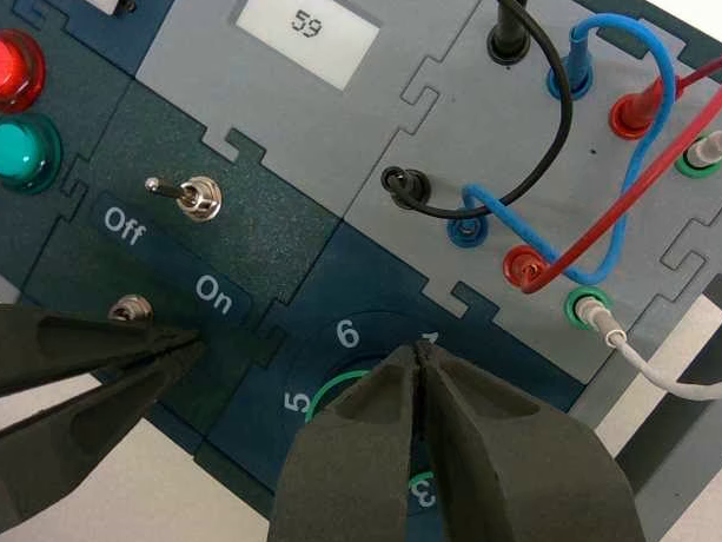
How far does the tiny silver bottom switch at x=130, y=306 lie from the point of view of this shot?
around 19.5 centimeters
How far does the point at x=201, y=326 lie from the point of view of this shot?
around 19.3 centimeters
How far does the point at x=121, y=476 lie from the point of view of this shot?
around 29.9 centimeters
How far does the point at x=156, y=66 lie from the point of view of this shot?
around 19.3 centimeters
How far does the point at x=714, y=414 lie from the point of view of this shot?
around 14.9 centimeters
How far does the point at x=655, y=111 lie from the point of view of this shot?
around 13.6 centimeters
